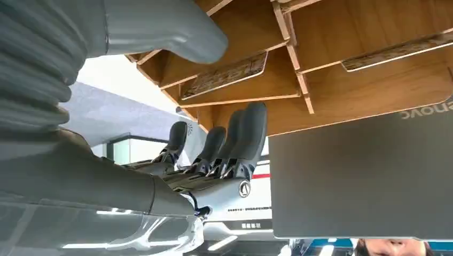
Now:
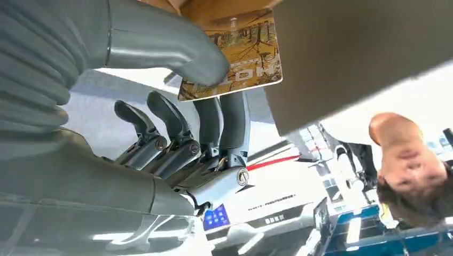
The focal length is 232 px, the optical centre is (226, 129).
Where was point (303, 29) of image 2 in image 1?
[324, 130]
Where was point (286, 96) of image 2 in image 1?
[290, 195]
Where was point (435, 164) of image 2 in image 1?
[417, 247]
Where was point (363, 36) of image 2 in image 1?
[379, 168]
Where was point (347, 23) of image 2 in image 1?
[368, 145]
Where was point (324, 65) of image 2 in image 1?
[334, 181]
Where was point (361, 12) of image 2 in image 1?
[384, 140]
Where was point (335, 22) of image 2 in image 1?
[356, 138]
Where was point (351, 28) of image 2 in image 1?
[370, 153]
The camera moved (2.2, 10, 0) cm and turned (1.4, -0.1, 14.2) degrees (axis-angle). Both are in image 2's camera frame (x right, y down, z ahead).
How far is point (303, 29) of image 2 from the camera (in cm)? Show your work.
Match in image 1: (324, 130)
Lens distortion: small
Without the rotation = (324, 130) rotated by (-1.4, 0.1, -14.2) degrees = (322, 111)
Shift in y = 111 - 29 = 82 px
Pixels from centre = 111 - 129 = -18 px
Depth = (focal length * move down - pixels from centre * move ahead) / shift = (232 * 10 - (-18) * 0) / 82 = (2320 - 0) / 82 = 2320 / 82 = 28.3 cm
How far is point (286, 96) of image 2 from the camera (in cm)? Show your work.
Match in image 1: (290, 195)
Lens distortion: small
Without the rotation = (290, 195) rotated by (-1.4, 0.1, -14.2) degrees = (306, 183)
Shift in y = 183 - 96 = 87 px
Pixels from centre = 183 - 129 = 54 px
Depth = (focal length * move down - pixels from centre * move ahead) / shift = (232 * 10 - 54 * 0) / 87 = (2320 - 0) / 87 = 2320 / 87 = 26.7 cm
